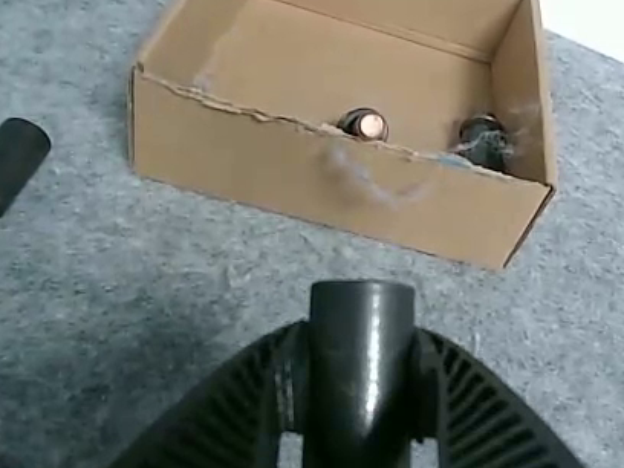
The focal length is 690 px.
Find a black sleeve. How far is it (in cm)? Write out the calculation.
Position in the image: (355, 384)
Edges: (294, 392), (418, 392)
Size in the image = 418 - 294 = 124 px
Actual size ≈ 2.2 cm
Depth = focal length * actual size / size in the image = 690 * 2.2 / 124 = 12.2 cm
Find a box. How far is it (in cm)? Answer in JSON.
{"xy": [273, 158], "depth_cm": 24.3}
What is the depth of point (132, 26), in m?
0.322
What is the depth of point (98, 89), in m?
0.286
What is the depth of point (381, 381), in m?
0.118
